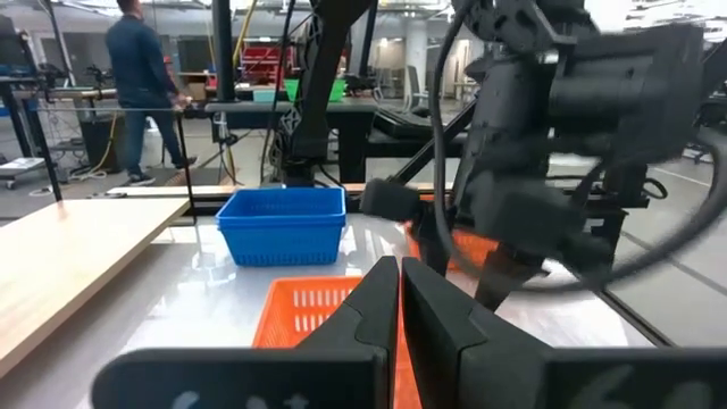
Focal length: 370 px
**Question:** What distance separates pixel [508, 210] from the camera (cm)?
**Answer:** 20.3 centimetres

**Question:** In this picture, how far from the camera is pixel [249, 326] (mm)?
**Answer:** 352 millimetres

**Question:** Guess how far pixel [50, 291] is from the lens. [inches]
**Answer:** 13.0 inches

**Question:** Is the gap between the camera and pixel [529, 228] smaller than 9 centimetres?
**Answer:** No

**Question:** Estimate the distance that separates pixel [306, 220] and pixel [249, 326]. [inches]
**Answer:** 5.1 inches

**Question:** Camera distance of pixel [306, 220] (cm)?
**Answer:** 42.3 centimetres

